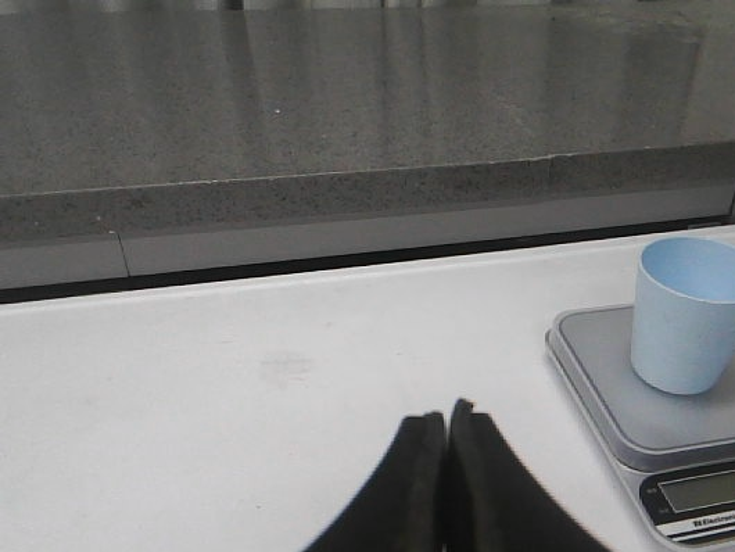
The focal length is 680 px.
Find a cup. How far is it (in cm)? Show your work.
Position in the image: (701, 287)
Edges: (647, 383), (718, 242)
Apparent size = sqrt((718 - 647)^2 + (383 - 242)^2) = 158 px
Actual size ≈ 10.2 cm
Depth = focal length * actual size / apparent size = 680 * 10.2 / 158 = 43.9 cm
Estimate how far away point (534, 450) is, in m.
0.451
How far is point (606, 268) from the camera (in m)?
0.639
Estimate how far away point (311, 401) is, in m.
0.482
